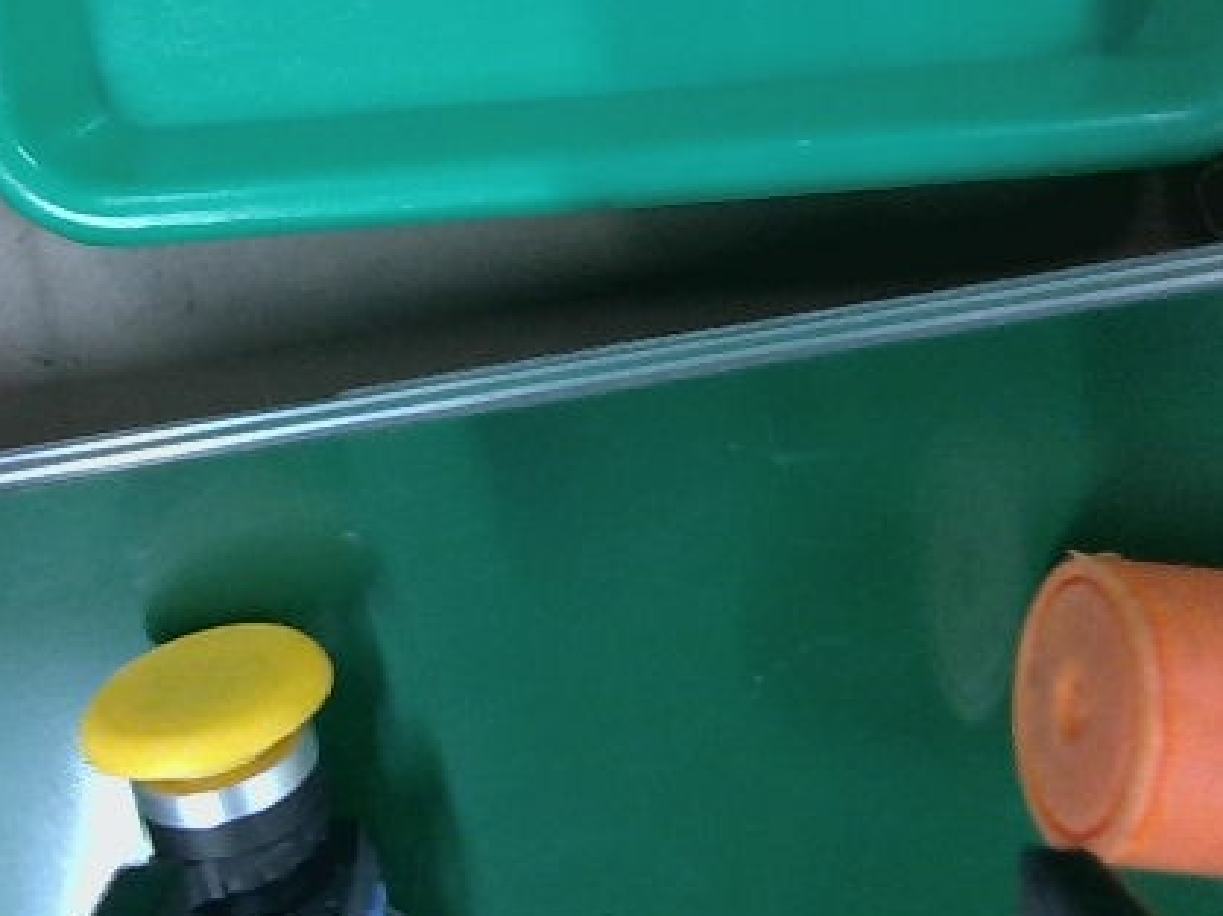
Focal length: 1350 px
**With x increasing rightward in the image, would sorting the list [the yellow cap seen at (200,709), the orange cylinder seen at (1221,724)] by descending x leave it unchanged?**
No

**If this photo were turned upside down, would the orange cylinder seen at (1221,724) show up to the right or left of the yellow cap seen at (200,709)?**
Left

